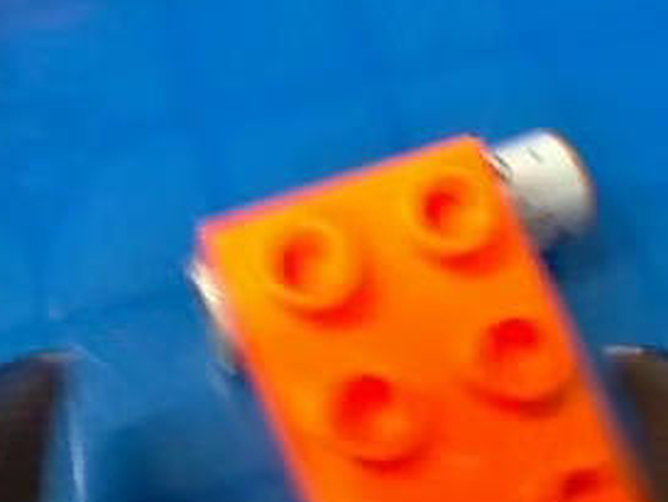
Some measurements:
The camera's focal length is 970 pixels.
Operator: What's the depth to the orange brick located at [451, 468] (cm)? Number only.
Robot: 9.4
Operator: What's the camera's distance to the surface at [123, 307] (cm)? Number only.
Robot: 11.6
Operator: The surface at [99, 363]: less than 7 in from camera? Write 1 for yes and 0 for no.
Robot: 1
